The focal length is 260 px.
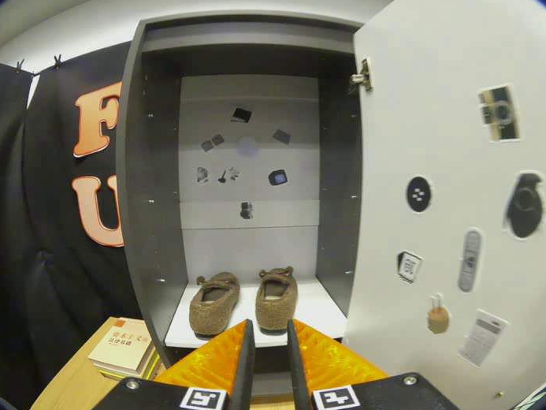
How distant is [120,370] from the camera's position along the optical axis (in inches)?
16.71

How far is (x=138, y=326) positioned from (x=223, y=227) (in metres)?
0.46

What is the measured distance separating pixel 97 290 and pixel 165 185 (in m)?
0.81

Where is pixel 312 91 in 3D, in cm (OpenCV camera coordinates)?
(10.2, -33.6, 59.9)

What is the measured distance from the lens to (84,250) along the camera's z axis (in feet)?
2.72

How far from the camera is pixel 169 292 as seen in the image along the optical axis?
0.44 metres

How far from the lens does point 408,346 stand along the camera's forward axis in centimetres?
21.3

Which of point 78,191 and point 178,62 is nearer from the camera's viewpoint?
point 178,62

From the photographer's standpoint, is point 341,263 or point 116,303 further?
point 116,303

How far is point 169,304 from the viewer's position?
429 mm

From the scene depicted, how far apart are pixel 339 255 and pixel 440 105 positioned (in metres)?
0.37

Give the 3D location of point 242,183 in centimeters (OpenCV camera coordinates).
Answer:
(-7.3, -5.9, 60.9)

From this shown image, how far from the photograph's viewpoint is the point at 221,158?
597 mm

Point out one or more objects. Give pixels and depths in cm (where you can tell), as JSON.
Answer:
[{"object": "shoe cabinet", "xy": [150, 180], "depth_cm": 39.5}, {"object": "pale back panel", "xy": [250, 236], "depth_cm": 62.0}, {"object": "metal hinge", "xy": [362, 77], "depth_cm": 31.2}, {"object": "wooden desk", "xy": [68, 398]}]

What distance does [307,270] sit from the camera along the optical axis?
0.65 meters

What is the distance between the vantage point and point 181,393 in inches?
2.36

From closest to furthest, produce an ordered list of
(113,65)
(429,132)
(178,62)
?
(429,132) < (178,62) < (113,65)

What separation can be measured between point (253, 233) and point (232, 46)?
46.8 centimetres
